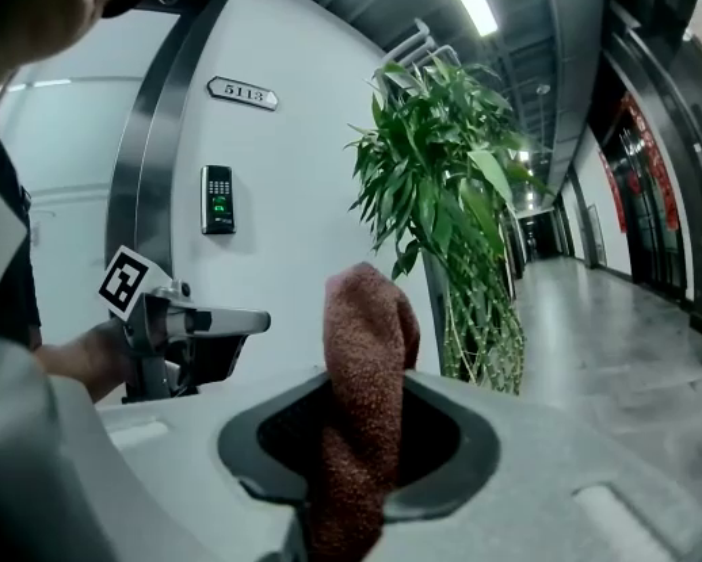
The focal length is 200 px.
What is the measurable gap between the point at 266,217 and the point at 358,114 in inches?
32.21

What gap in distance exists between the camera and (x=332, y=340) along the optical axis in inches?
3.57

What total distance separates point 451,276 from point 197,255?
73.2 centimetres

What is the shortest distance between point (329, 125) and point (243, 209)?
572 mm

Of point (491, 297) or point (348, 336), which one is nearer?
point (348, 336)

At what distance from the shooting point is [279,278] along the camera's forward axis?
57.0 centimetres

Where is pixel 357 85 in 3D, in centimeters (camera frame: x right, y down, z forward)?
(1.9, -116.4, 91.8)

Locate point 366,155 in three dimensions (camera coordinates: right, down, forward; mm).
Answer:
(48, -416, 601)

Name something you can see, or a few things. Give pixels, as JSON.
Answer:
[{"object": "reddish cloth", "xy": [366, 337]}]

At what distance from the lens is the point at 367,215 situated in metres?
0.817

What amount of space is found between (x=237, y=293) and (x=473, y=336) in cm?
70.4

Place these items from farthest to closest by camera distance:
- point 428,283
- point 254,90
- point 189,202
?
point 428,283 > point 254,90 > point 189,202

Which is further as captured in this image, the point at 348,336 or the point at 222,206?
the point at 222,206

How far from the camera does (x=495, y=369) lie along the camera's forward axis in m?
0.556

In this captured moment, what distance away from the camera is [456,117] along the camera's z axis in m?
0.436

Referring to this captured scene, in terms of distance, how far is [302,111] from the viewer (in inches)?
26.19

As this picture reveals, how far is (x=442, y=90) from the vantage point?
398 mm

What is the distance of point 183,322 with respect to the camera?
0.177 meters
